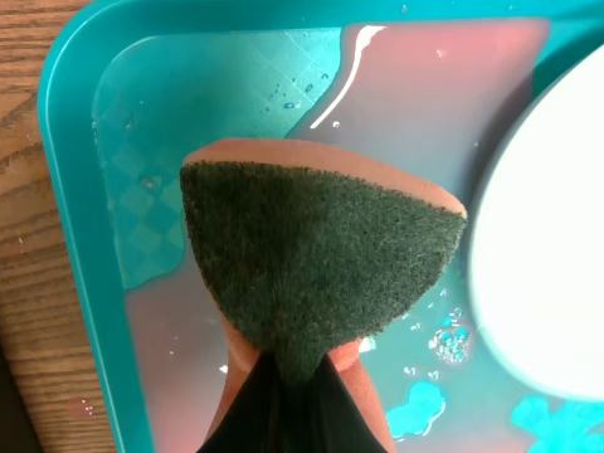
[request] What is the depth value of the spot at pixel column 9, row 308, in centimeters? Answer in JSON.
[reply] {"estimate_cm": 18.8}
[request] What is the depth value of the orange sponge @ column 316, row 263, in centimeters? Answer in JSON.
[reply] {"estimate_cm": 7.9}
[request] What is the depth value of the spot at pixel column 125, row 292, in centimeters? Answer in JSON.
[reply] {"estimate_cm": 19.0}
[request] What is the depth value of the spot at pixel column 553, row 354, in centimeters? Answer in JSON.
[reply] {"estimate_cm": 22.3}
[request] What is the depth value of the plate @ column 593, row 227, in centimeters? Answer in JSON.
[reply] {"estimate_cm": 20.5}
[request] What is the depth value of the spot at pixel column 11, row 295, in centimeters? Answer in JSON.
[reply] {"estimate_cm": 18.6}
